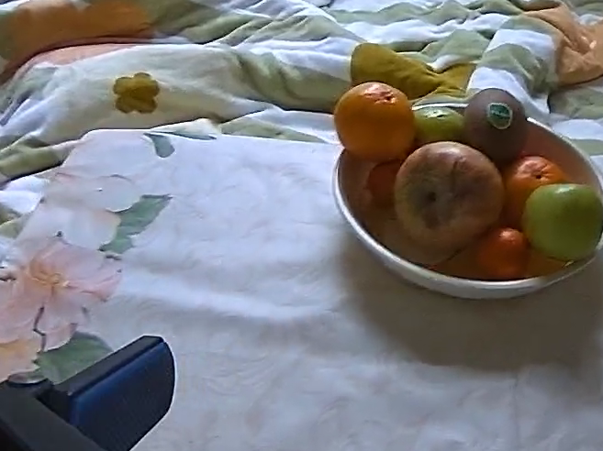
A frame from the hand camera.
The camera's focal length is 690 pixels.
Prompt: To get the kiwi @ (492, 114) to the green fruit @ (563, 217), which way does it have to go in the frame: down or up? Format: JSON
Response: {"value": "down"}

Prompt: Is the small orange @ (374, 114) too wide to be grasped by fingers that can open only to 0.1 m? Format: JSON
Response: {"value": false}

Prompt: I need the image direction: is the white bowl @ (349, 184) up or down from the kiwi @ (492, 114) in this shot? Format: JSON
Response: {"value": "down"}

